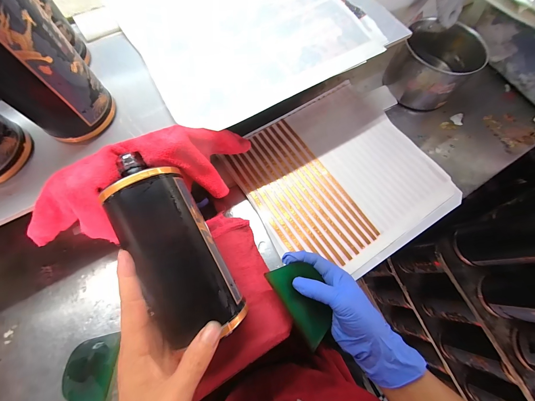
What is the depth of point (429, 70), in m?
0.415
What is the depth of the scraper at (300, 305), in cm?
27.6
